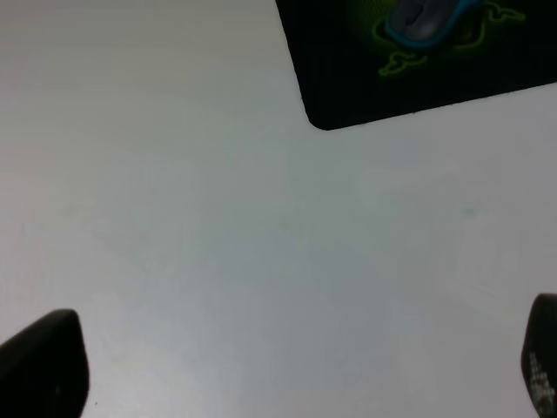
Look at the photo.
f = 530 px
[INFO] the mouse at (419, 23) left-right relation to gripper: Right
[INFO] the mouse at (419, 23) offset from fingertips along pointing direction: 0.401 m
